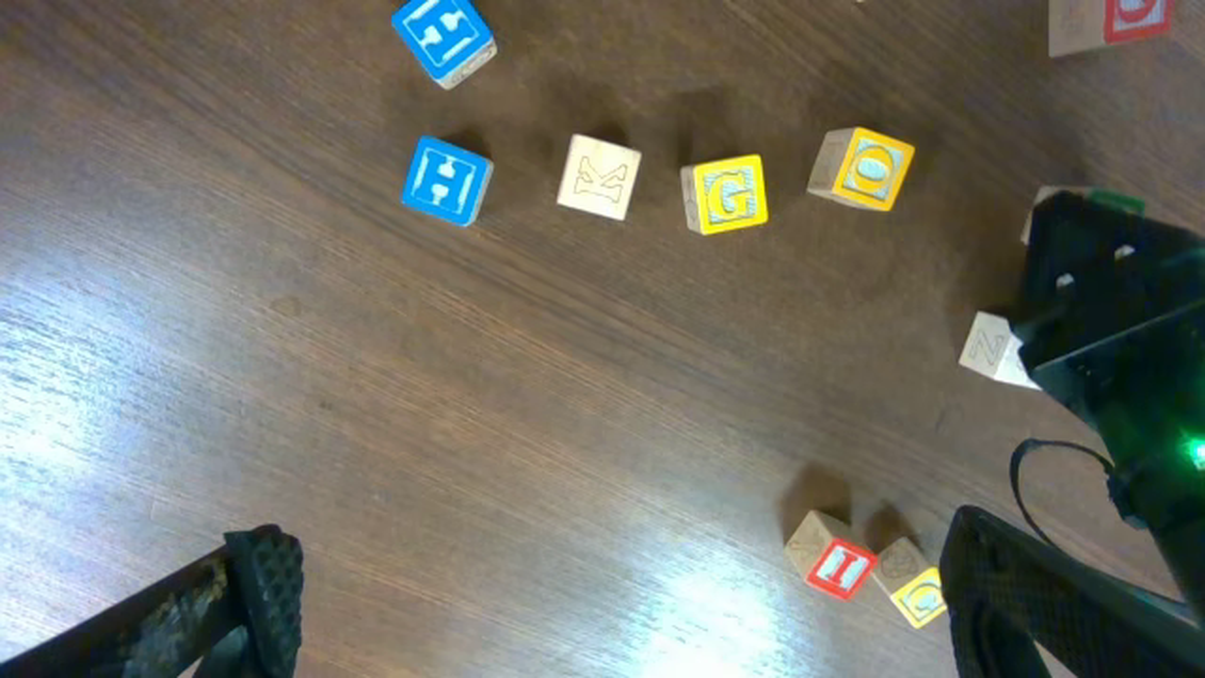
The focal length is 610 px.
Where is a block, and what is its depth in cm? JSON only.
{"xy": [863, 161], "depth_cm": 27.1}
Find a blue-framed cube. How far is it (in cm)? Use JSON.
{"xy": [449, 170], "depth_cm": 25.9}
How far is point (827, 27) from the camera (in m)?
0.28
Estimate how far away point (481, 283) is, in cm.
30.2
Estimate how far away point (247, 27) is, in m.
0.27
